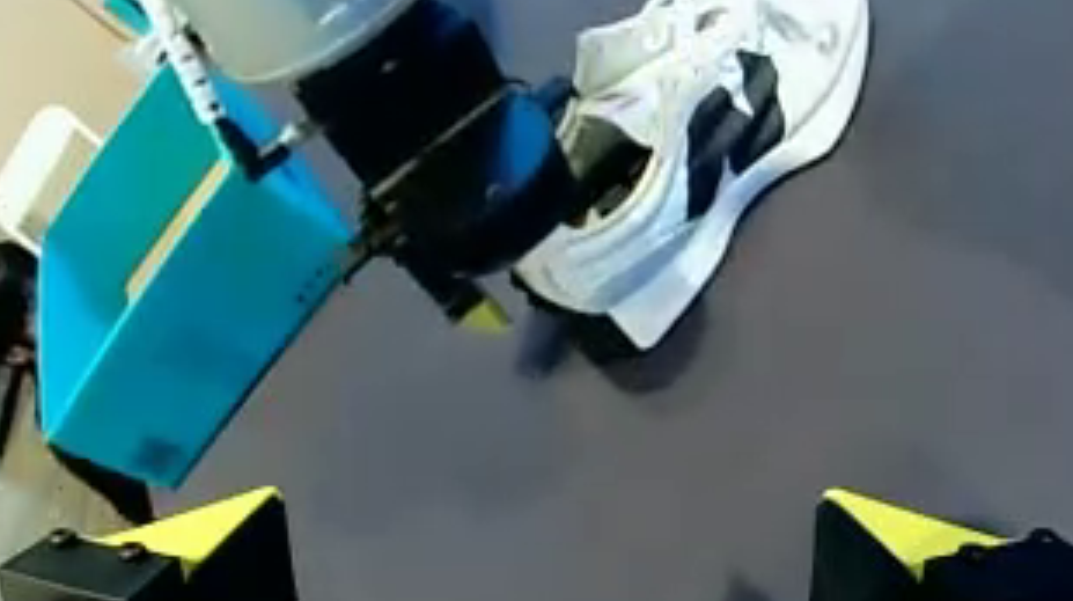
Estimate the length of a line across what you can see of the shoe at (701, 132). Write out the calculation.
Physical size ~ 13.2 cm
Opposite edges: (590, 32), (765, 190)
Size in the image = sqrt((765 - 590)**2 + (190 - 32)**2) = 236 px
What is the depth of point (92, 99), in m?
2.272
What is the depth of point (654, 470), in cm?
37.3
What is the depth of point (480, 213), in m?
0.246
